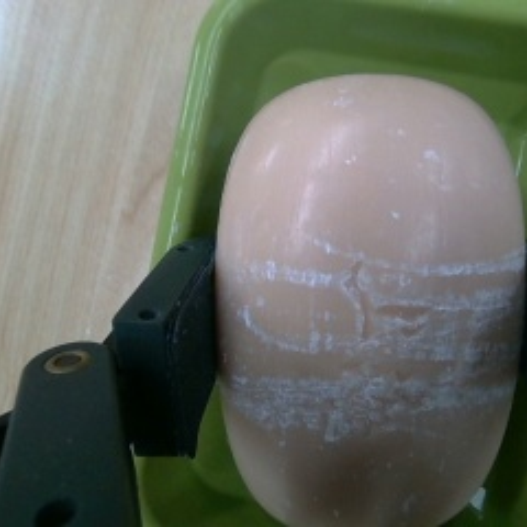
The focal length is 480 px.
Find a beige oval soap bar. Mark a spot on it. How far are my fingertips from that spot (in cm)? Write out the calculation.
Where the fingertips would meet: at (357, 295), depth ~ 11.4 cm
Beige oval soap bar: at (372, 255), depth ~ 6.7 cm
Ahead = object depth - fingertip depth = 6.7 - 11.4 = -4.7 cm
Right of the fingertips ~ -0.2 cm
Down from the fingertips ~ -0.9 cm
Total distance = sqrt(ahead**2 + right**2 + down**2) = sqrt((-4.7)**2 + (-0.2)**2 + (-0.9)**2) = 4.8 cm
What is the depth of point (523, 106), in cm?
10.5
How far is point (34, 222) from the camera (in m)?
0.134
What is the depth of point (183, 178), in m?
0.094
